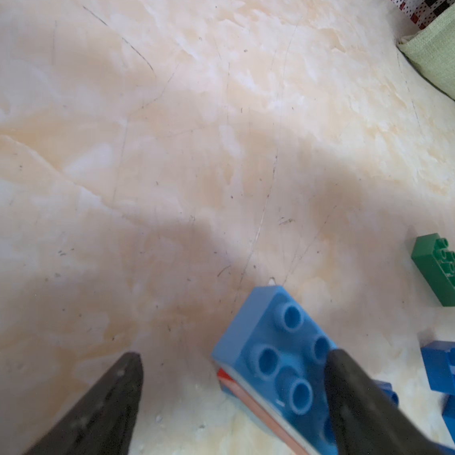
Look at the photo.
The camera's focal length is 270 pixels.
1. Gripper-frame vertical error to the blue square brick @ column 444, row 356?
Down 110 millimeters
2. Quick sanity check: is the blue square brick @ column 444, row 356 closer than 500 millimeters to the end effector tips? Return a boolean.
True
